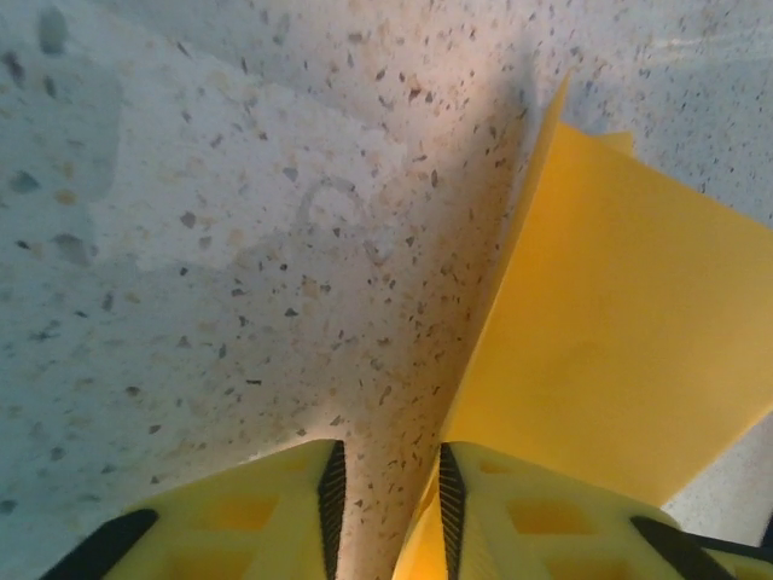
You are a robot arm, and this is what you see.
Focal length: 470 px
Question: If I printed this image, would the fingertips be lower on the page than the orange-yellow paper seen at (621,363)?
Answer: Yes.

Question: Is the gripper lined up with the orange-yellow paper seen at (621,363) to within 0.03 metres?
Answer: No.

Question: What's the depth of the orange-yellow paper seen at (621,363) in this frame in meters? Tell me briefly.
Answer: 0.133 metres, roughly.

